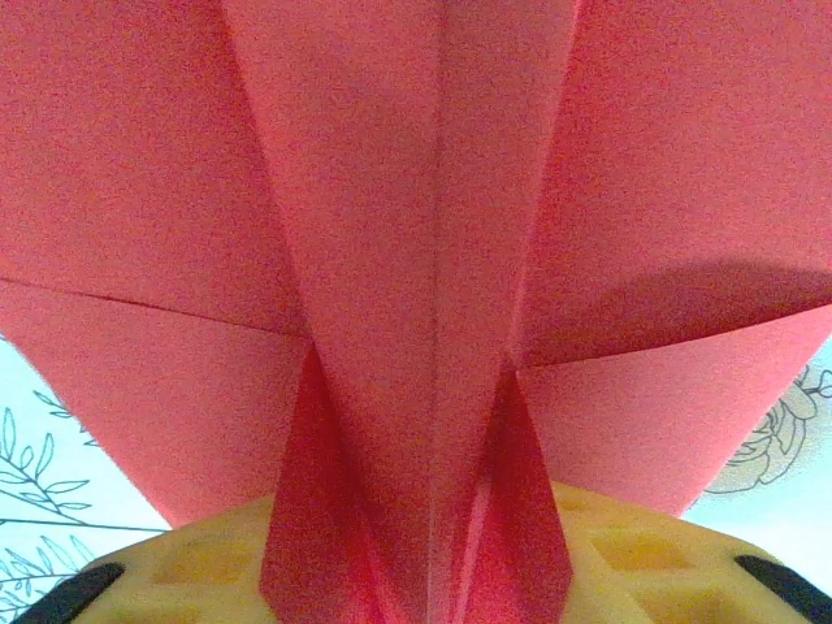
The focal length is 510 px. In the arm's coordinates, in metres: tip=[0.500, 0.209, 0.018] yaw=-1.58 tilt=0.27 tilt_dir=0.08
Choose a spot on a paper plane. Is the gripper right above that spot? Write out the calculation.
Paper plane: pixel (416, 234)
Where the gripper would land: (426, 505)
Error right in the picture ~ 0.000 m
Error up in the picture ~ 0.050 m
Picture right, in the arm's axes = (cos(yaw), sin(yaw)) = (cos(-1.58), sin(-1.58)) = (-0.009, -1.000)
Picture up, in the arm's axes = (-sin(yaw), cos(yaw)) = (1.000, -0.009)
Move = error right * picture right + error up * picture up = 0.000 * (-0.009, -1.000) + 0.050 * (1.000, -0.009) = (0.050, 0.000) m
Goal = tip + move = (0.500, 0.209) + (0.050, 0.000) = (0.550, 0.209) m
Length of the move = sqrt(0.050**2 + 0.000**2) = 0.050 m
Lined up (within 0.02 m)? 0.050 >= 0.02, so no
